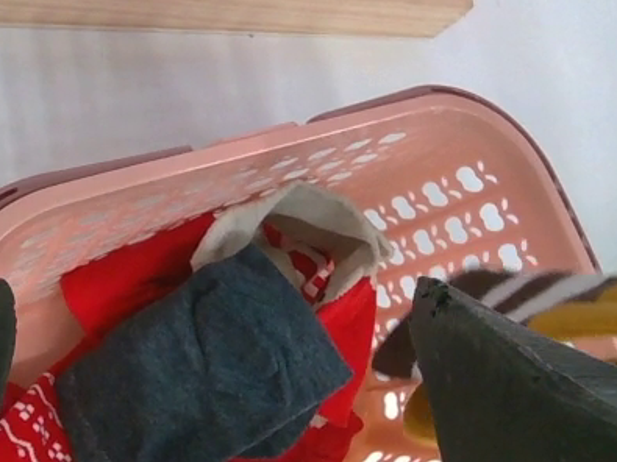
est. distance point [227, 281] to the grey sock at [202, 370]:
4.1 centimeters.
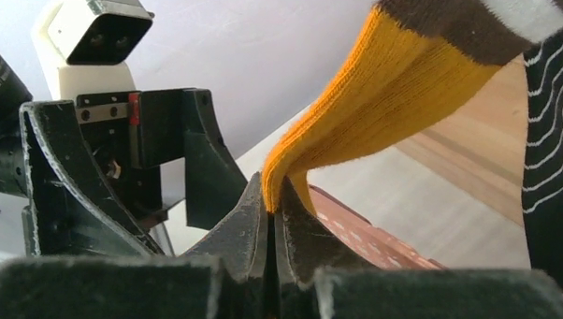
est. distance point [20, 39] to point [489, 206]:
68.2 centimeters.
